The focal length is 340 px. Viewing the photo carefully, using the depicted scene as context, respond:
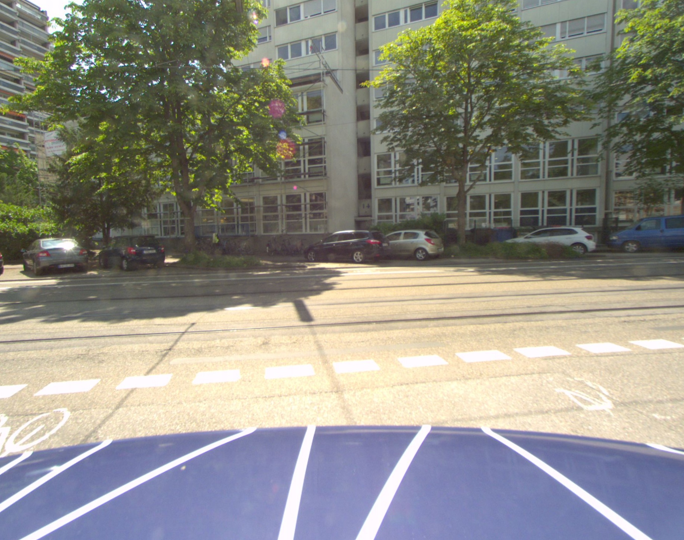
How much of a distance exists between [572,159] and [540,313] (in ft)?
85.7

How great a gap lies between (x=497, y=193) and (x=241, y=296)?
84.8ft

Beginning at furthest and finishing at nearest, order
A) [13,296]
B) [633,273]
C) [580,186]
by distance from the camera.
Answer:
1. [580,186]
2. [633,273]
3. [13,296]

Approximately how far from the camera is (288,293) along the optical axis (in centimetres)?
841

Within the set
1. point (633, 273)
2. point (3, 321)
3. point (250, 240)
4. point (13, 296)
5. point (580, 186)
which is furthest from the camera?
point (580, 186)

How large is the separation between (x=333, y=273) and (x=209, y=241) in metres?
12.4

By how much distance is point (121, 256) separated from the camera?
14.1 meters

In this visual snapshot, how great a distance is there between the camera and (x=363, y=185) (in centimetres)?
3269

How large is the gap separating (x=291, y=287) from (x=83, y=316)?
479cm

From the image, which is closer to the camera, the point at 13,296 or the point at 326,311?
the point at 326,311

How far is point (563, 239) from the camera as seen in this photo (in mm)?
17161

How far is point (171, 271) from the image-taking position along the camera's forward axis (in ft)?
45.6

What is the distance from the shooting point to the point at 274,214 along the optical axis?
79.1 ft

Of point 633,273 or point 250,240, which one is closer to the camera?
point 633,273

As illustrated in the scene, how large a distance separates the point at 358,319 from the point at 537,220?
21398 millimetres

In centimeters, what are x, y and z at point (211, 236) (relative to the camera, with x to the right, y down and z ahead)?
(-1034, -260, 2570)

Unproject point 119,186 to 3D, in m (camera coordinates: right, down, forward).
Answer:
(-10.45, -3.87, 14.82)

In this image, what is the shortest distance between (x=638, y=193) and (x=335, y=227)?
22557 mm

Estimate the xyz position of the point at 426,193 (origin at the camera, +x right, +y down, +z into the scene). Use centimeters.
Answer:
(662, -619, 2791)

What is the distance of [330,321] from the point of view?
5.93 meters

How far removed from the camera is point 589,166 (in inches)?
1057

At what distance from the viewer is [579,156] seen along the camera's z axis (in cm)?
2654

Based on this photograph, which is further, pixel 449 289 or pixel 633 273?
pixel 633 273
